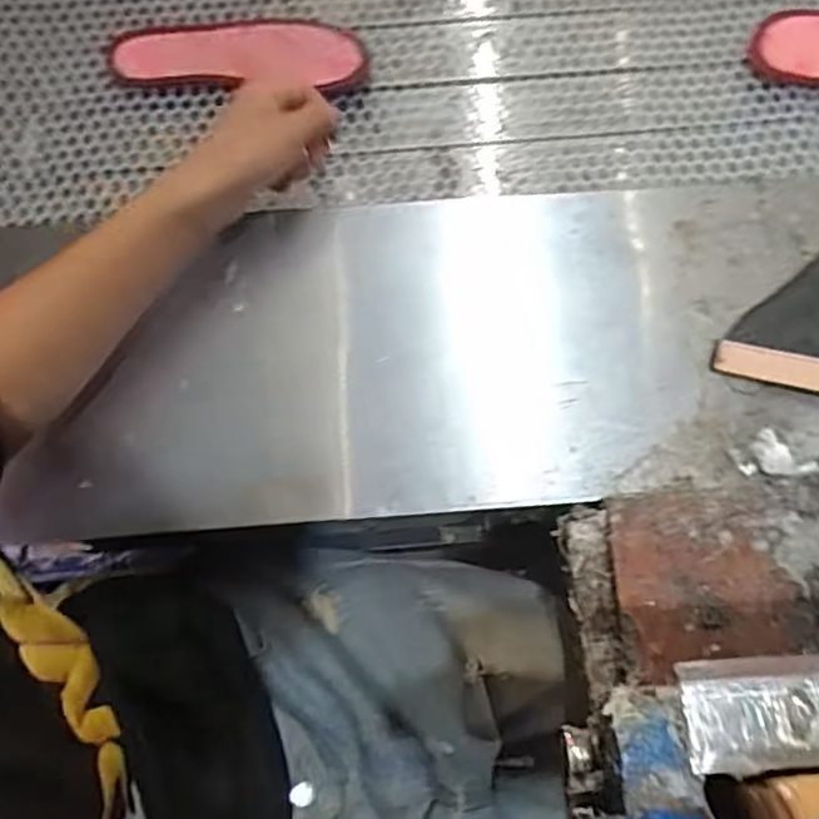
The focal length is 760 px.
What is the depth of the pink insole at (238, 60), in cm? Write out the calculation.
Edges: (110, 47), (369, 58)
Real size ~ 22.7 cm
Apparent size = sqrt((369 - 110)**2 + (58 - 47)**2) = 259 px
Depth = focal length * real size / apparent size = 760 * 22.7 / 259 = 66.6 cm
